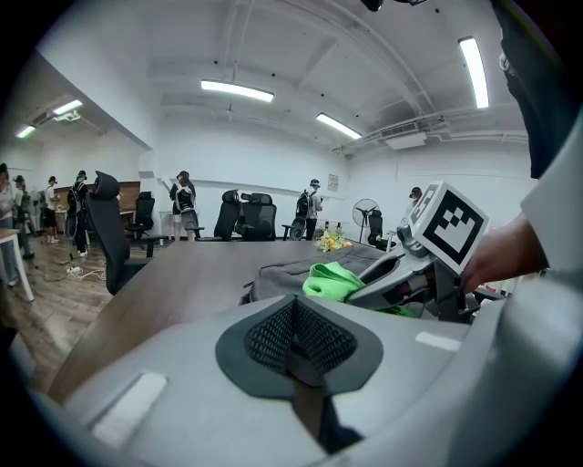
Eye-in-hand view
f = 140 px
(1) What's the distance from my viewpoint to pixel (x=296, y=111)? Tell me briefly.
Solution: Estimated at 2.67 m.
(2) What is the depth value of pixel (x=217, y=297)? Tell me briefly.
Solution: Estimated at 0.27 m.
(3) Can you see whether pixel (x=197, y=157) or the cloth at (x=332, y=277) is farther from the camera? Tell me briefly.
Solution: That would be pixel (x=197, y=157).
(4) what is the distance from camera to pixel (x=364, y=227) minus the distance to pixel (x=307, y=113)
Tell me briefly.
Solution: by 0.99 m
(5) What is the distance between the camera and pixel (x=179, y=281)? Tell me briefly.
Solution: Looks like 0.29 m.
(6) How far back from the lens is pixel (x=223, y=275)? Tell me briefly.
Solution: 0.37 m, roughly.
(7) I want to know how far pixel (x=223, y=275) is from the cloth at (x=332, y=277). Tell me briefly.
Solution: Estimated: 0.33 m.
